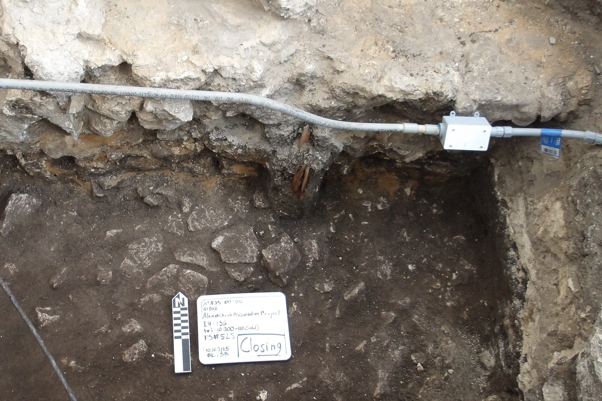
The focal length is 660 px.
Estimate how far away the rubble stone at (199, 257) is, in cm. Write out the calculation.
Edges: (173, 253), (218, 267)
Physical span ≈ 15.7 cm
Span in pixels = sqrt((218 - 173)^2 + (267 - 253)^2) = 47 px
Distance = focal length * physical span / span in pixels = 660 * 15.7 / 47 = 220.5 cm
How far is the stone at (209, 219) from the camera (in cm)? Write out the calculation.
Edges: (187, 219), (232, 218)
Physical span ≈ 15.0 cm
Span in pixels = sqrt((232 - 187)^2 + (219 - 218)^2) = 45 px
Distance = focal length * physical span / span in pixels = 660 * 15.0 / 45 = 220.0 cm
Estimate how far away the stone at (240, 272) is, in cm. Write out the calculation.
Edges: (224, 268), (253, 267)
Physical span ≈ 9.8 cm
Span in pixels = sqrt((253 - 224)^2 + (268 - 267)^2) = 29 px
Distance = focal length * physical span / span in pixels = 660 * 9.8 / 29 = 223.0 cm
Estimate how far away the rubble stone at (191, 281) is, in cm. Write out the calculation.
Edges: (178, 282), (208, 282)
Physical span ≈ 9.8 cm
Span in pixels = 208 - 178 = 30 px
Distance = focal length * physical span / span in pixels = 660 * 9.8 / 30 = 215.6 cm
